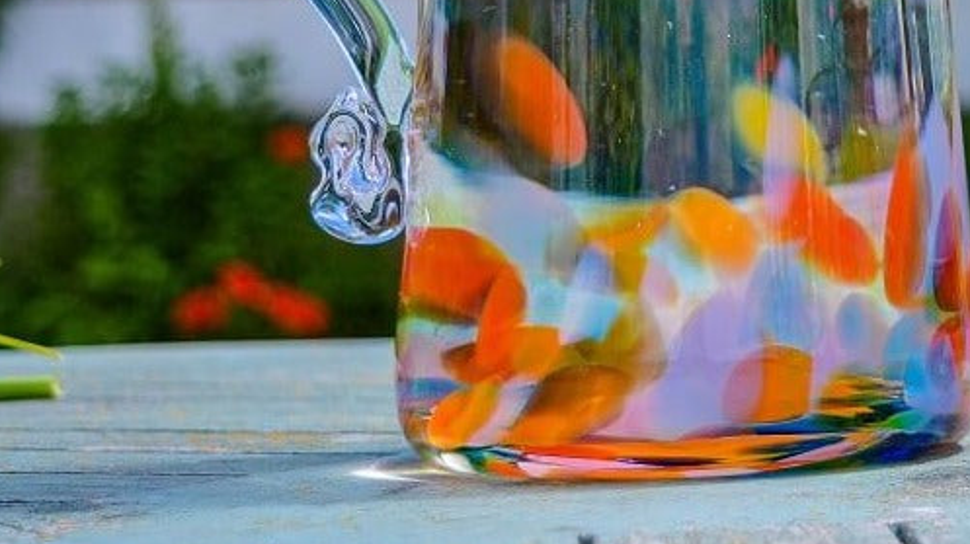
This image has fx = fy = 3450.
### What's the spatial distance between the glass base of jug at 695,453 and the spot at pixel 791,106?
About 6.7 centimeters, straight-line.

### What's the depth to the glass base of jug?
63.5 centimeters from the camera.

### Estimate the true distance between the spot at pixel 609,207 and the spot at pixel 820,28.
Straight line: 5.3 centimeters.

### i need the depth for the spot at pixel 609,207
I'd say 63.8 centimeters.

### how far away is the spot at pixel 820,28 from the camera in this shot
Roughly 65.3 centimeters.

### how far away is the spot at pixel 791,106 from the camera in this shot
That's 64.6 centimeters.

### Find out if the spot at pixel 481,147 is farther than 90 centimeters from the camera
No

